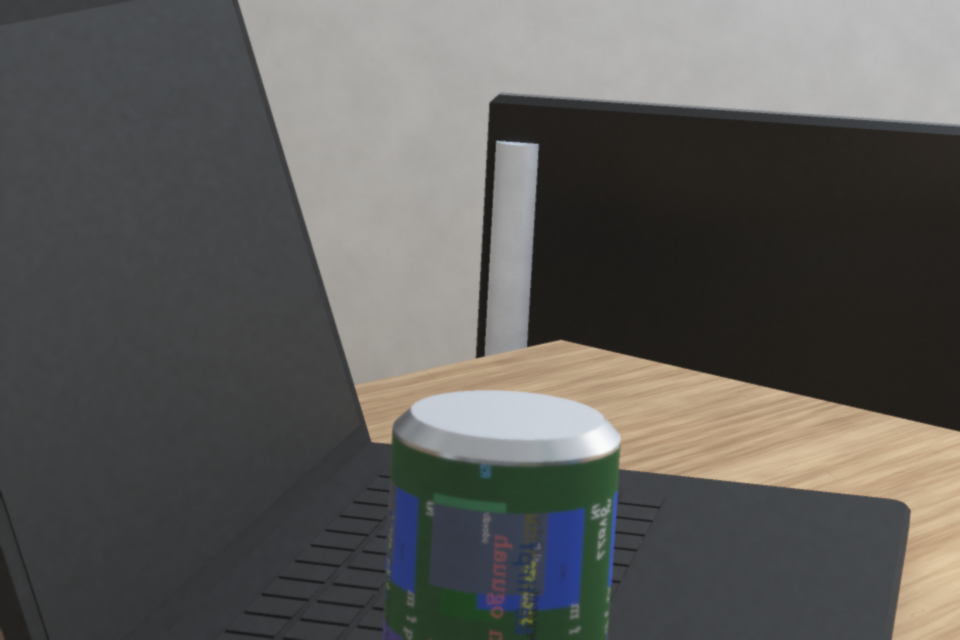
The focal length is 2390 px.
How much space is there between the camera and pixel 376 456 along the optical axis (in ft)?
3.176

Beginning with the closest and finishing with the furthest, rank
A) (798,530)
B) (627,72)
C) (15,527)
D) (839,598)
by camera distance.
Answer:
(15,527), (839,598), (798,530), (627,72)

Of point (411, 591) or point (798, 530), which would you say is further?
point (798, 530)

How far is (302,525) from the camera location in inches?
34.31

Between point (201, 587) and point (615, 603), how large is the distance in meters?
0.138

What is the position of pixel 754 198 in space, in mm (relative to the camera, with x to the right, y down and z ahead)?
(178, -79, 1550)

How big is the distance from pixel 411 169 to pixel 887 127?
1176 mm

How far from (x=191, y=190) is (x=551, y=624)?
0.365 meters

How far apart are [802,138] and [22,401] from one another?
36.16 inches

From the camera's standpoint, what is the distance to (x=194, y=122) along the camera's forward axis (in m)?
0.885

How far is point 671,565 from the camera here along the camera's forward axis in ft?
2.783

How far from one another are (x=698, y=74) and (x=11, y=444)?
196.6cm

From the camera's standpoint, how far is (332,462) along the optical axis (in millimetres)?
940

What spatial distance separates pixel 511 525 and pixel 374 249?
7.070ft

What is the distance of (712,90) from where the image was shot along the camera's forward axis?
2.591 m

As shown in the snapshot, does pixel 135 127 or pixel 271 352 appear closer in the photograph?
pixel 135 127

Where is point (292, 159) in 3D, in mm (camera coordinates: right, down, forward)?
(-209, -179, 2674)

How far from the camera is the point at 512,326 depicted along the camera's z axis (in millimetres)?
1578

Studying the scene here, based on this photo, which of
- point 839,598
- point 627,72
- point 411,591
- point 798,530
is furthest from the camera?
point 627,72

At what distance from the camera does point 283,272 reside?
36.93 inches

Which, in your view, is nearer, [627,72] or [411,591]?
[411,591]

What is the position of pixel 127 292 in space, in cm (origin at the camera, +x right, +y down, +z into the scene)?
(-11.6, -0.9, 78.8)

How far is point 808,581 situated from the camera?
839 mm
